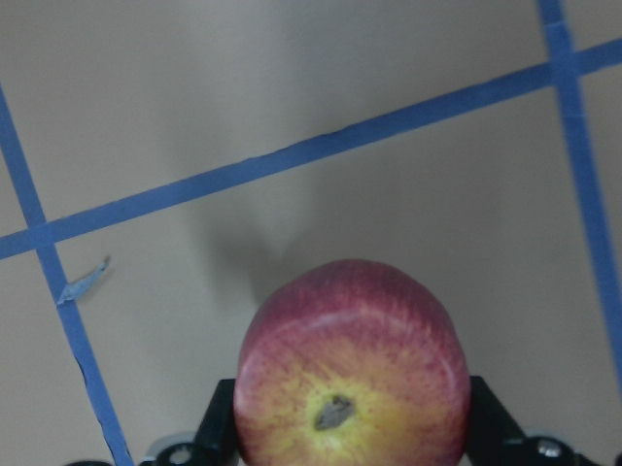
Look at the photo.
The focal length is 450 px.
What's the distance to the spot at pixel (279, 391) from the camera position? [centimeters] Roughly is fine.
13
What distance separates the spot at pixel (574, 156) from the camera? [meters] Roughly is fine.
0.19
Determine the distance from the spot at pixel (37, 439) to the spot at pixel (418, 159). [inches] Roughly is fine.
9
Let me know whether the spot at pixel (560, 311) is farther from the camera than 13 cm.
Yep.
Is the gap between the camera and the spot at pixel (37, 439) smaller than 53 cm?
Yep.
